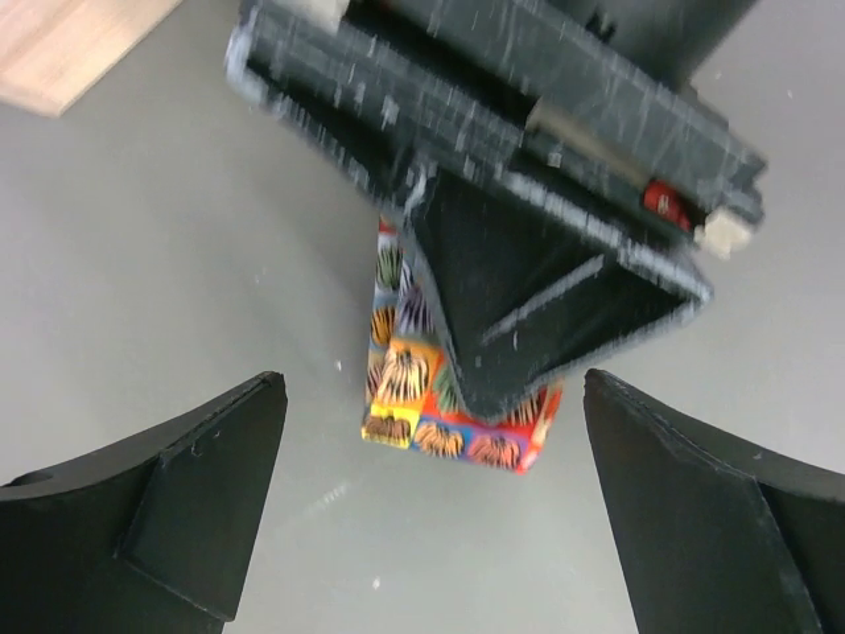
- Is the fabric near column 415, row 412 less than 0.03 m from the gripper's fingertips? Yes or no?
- Yes.
